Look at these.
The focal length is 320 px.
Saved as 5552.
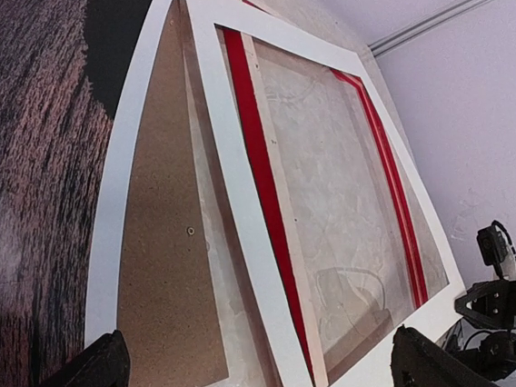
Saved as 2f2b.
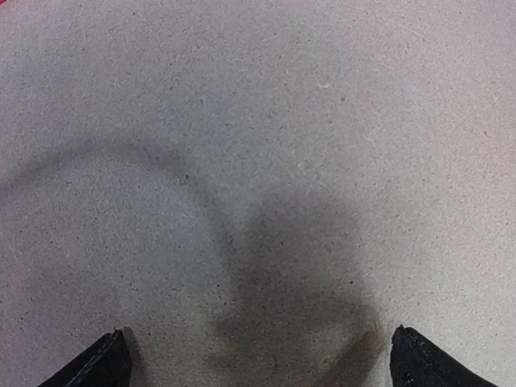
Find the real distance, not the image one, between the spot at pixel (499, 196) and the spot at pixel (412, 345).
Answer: 8.0 cm
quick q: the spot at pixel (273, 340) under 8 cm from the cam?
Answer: no
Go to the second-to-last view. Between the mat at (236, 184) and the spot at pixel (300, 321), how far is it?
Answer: 10.8 cm
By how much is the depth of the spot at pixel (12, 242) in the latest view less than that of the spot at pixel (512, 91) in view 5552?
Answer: 46.0 cm
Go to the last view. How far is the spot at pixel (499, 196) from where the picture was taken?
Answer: 11.2 cm
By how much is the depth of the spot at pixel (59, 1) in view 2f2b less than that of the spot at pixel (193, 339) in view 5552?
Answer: 4.4 cm
